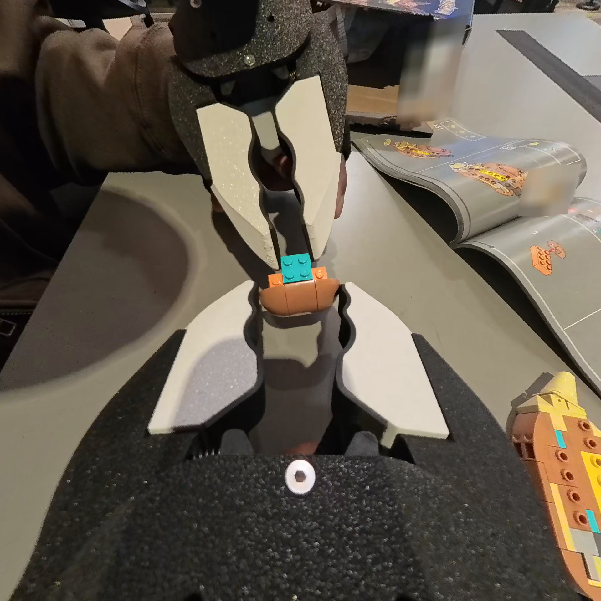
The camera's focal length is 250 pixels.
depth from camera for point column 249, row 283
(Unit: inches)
The distance between the lens and point column 249, row 283 is 4.8 in.

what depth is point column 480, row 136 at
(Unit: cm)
Seen from the camera, point column 480, row 136 lies at a depth of 27.5 cm.

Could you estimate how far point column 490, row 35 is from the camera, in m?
The depth of point column 490, row 35 is 0.438 m.

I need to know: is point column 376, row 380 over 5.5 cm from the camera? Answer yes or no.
yes

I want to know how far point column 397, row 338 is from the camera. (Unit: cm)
Point column 397, row 338 has a depth from the camera of 9.1 cm.

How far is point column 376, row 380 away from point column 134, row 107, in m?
distance from point column 376, row 380 to point column 134, row 107 is roughly 0.294 m

